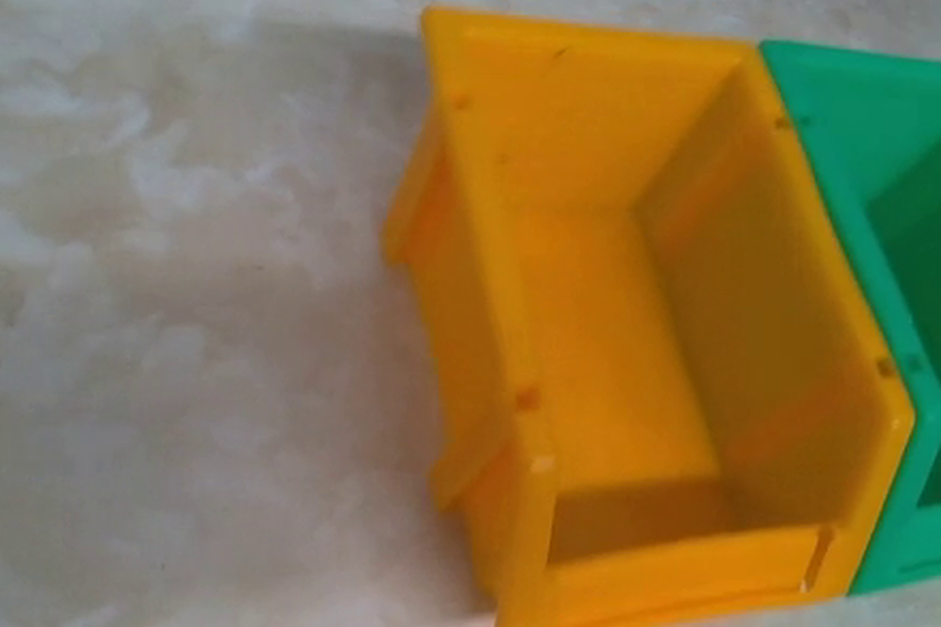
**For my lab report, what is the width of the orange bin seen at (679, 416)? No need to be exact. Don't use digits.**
five inches

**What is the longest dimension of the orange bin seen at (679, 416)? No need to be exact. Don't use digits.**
seven inches

